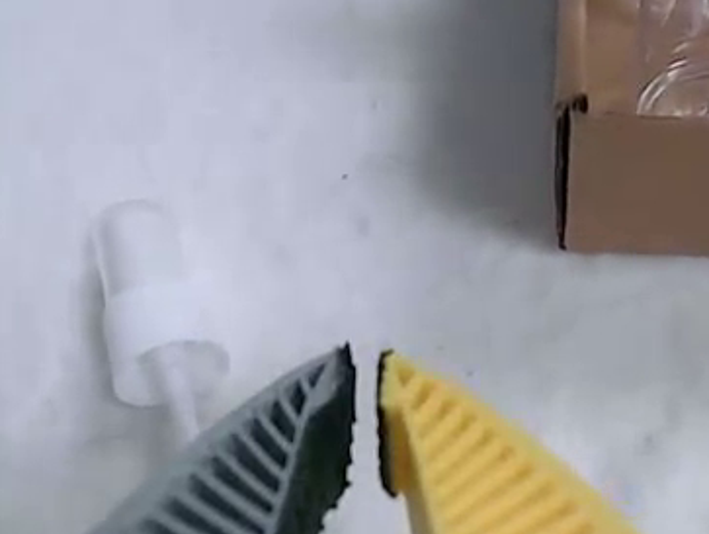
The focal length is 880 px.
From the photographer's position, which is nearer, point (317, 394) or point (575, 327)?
point (317, 394)

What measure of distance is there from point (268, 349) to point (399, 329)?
28 mm

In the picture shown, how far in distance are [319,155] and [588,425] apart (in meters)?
0.09

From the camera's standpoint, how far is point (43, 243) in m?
0.21

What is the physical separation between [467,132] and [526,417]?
70 millimetres

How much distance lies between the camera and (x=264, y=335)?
0.19 m

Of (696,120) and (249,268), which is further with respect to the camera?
(249,268)

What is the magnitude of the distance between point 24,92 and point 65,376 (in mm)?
84

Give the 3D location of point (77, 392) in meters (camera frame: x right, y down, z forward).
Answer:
(-0.057, 0.026, 0.188)

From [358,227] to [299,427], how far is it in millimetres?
87

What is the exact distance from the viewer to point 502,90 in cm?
20.6

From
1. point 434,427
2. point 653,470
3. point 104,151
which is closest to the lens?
point 434,427

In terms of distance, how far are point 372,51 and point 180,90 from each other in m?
0.05

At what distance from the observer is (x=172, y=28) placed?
0.773ft

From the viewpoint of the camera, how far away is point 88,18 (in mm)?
244

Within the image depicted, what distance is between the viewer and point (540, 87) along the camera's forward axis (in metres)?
0.20

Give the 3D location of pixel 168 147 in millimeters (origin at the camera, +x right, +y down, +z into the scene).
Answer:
(-45, -29, 216)

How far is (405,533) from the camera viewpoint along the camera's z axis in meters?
0.16

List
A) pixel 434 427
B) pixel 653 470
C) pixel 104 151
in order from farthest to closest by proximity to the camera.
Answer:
pixel 104 151 > pixel 653 470 > pixel 434 427

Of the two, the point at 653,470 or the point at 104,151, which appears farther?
the point at 104,151

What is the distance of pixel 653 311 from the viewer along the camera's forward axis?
17.2 centimetres

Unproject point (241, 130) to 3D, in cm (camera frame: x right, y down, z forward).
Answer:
(-2.7, -3.3, 21.5)

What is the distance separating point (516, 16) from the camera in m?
0.22
